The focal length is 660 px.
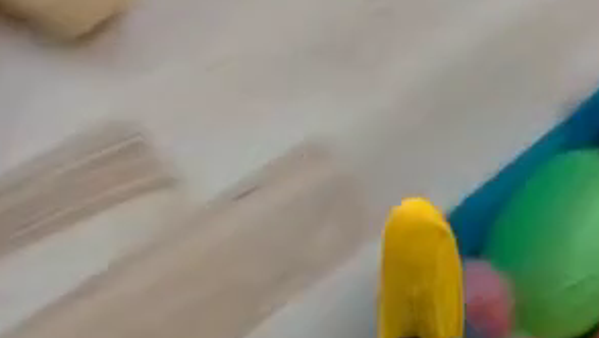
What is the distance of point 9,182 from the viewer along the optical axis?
244 millimetres

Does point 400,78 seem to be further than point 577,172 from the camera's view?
Yes

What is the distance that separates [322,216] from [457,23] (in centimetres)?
12.5

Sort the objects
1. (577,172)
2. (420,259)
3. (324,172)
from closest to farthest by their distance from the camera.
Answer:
(420,259) → (577,172) → (324,172)

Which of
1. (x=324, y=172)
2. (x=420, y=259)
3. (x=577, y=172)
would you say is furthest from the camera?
(x=324, y=172)

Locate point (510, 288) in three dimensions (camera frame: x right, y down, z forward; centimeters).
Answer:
(6.6, 3.7, 19.7)

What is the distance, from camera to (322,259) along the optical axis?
0.258 metres

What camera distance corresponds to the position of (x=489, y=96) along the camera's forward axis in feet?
1.014

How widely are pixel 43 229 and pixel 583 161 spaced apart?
0.186 metres

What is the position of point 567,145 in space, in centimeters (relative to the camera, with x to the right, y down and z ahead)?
(10.5, -0.9, 25.1)

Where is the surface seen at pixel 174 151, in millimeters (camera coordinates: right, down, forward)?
(-47, -6, 262)

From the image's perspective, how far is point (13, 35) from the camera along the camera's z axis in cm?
26.6

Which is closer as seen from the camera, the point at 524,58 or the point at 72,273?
the point at 72,273

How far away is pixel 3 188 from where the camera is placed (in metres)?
0.242

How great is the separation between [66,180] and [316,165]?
0.094m

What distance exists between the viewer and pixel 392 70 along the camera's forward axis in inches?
11.92

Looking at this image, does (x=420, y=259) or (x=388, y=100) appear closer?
(x=420, y=259)

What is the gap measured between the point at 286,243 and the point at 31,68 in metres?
0.114

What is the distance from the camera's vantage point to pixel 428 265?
0.392ft

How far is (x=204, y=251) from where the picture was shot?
24.9cm

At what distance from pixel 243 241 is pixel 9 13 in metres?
0.123

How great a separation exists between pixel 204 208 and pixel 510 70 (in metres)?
0.164

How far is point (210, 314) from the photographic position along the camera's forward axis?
239mm
